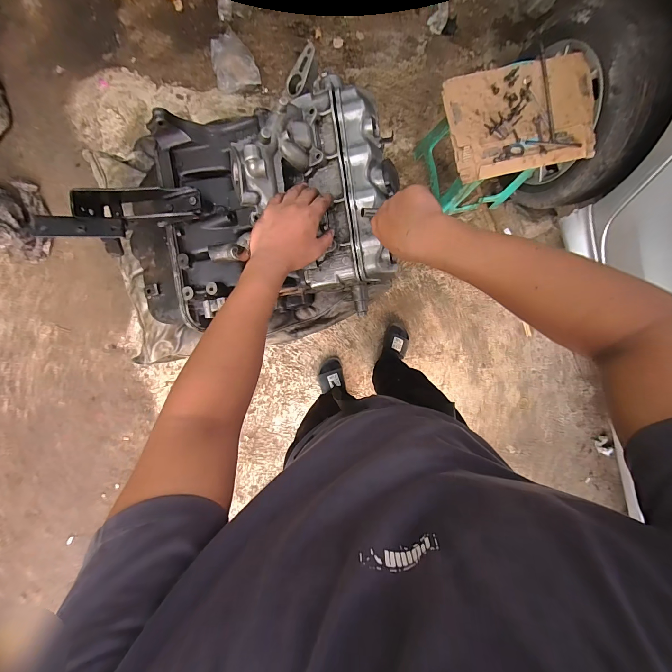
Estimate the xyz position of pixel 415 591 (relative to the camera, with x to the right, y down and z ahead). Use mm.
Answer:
(42, 133, 165)

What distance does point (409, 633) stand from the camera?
0.481 ft

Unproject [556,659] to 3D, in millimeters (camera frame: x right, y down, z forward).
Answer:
(92, 135, 132)

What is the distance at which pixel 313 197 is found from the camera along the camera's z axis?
1.445 ft

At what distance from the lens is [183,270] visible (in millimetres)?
568

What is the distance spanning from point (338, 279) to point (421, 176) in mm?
1028

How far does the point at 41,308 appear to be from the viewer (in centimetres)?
118.2

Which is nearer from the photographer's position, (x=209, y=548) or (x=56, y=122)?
(x=209, y=548)

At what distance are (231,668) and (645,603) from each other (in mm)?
191

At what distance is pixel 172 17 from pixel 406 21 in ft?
2.935

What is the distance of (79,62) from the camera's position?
1163mm

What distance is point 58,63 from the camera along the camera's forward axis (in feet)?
3.801

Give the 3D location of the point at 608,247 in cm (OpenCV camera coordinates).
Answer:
(82.2, -26.8, 95.5)

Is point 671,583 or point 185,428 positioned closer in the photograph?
point 671,583

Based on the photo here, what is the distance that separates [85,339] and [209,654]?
1.334 m

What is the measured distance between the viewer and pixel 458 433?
37.9cm

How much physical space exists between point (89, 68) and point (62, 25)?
158mm

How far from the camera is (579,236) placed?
1025 mm

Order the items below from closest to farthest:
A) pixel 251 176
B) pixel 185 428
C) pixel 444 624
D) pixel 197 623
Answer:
1. pixel 444 624
2. pixel 197 623
3. pixel 185 428
4. pixel 251 176

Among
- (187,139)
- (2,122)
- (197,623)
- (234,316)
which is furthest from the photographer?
(2,122)

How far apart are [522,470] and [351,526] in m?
1.529

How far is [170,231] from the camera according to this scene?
1.845ft

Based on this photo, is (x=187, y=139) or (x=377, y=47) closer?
(x=187, y=139)
